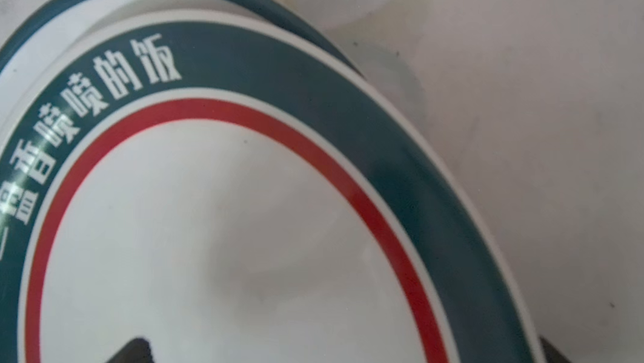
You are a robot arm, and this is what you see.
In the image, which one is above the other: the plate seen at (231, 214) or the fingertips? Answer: The plate seen at (231, 214).
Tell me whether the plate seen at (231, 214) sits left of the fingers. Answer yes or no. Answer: Yes.
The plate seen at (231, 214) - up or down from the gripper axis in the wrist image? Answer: Up.
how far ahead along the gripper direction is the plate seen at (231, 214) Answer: 0.031 meters.
